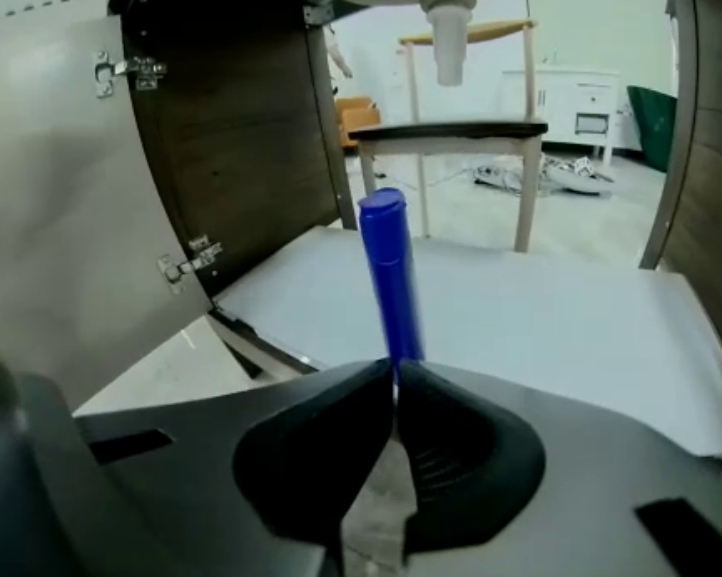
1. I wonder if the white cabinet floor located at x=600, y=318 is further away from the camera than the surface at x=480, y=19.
no
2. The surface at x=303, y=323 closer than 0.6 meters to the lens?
yes
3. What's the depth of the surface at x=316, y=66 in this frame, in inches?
16.6 inches
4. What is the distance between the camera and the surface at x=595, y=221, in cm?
73.5 centimeters
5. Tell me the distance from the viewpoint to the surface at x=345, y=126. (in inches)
91.8 inches
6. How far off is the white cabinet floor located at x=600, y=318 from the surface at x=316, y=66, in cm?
68.6 centimeters
